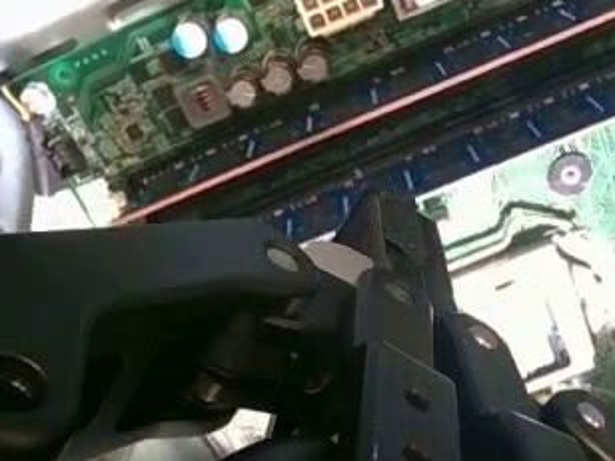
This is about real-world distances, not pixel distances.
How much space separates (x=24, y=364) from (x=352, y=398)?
0.036 metres

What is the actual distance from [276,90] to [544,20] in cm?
6.3

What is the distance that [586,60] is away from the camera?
19.1 cm

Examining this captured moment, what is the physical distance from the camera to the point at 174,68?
0.200m

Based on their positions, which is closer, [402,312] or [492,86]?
[402,312]

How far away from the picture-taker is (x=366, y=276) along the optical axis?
4.74 inches

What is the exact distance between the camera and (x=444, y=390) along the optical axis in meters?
0.094

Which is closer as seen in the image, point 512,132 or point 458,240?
point 512,132

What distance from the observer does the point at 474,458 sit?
9.9cm

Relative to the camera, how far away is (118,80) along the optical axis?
20.3 centimetres

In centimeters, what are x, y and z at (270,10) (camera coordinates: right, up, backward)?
(-0.9, 5.3, -19.3)

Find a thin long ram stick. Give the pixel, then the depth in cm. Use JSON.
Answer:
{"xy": [406, 98], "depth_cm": 17.2}

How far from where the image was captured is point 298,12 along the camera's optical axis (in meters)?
0.192

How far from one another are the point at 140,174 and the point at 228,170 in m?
0.035

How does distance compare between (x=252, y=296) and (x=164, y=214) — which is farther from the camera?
(x=164, y=214)

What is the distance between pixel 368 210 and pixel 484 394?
0.051 metres

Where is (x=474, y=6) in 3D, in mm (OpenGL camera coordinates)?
(41, 54, -192)

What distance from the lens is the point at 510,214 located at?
0.215m
